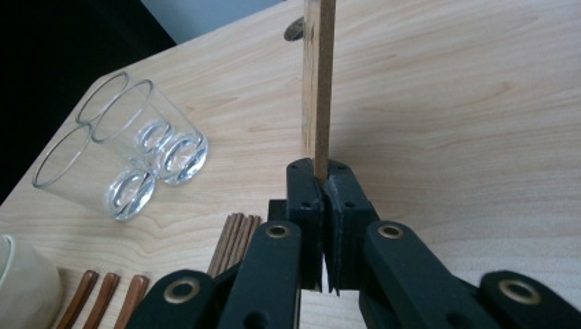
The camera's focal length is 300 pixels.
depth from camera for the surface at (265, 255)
Approximately 6.3 cm
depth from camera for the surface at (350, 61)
Approximately 28.6 cm
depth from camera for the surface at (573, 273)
Approximately 13.2 cm
